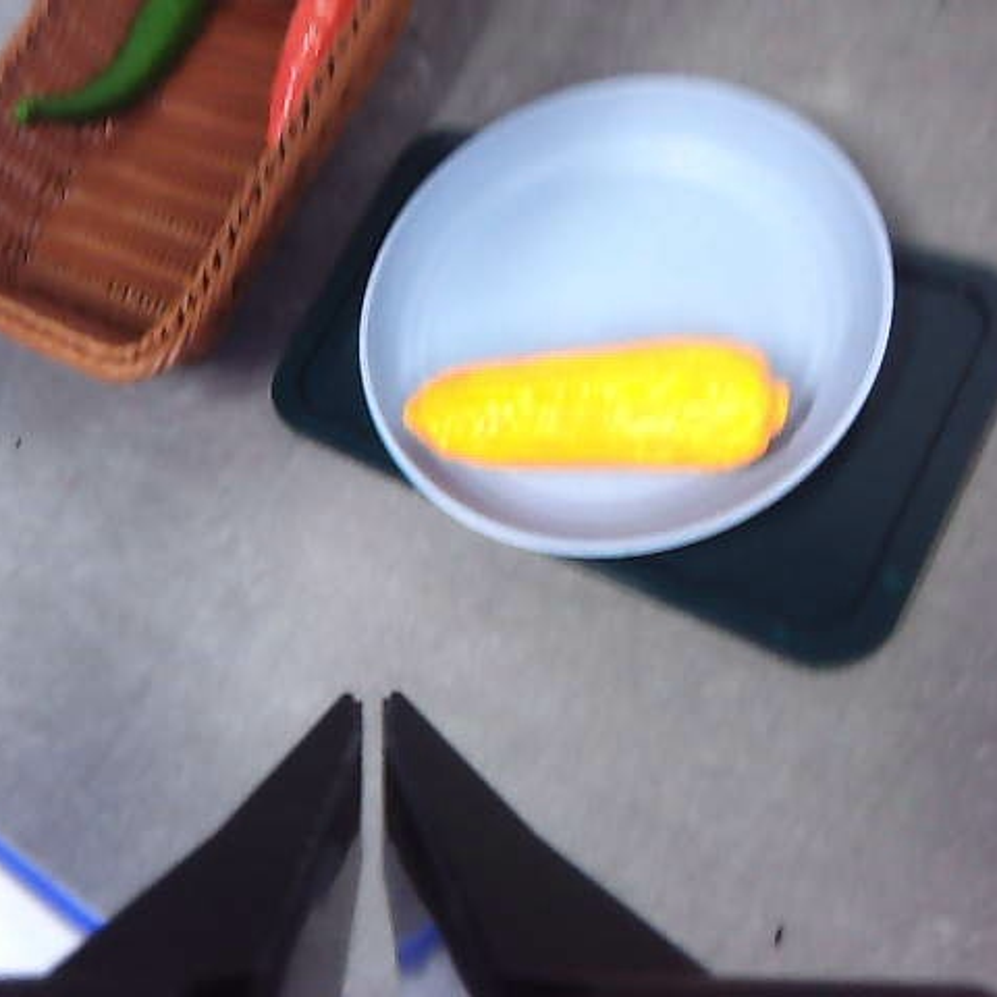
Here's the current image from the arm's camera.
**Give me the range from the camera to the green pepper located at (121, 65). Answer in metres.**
0.486m

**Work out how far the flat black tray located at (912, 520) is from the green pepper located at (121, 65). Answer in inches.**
16.7in

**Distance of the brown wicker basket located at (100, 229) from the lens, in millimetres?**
490mm

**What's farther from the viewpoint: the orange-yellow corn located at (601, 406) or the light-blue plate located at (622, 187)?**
the light-blue plate

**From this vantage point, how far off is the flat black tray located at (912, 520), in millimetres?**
326mm

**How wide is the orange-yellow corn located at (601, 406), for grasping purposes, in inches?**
1.7in

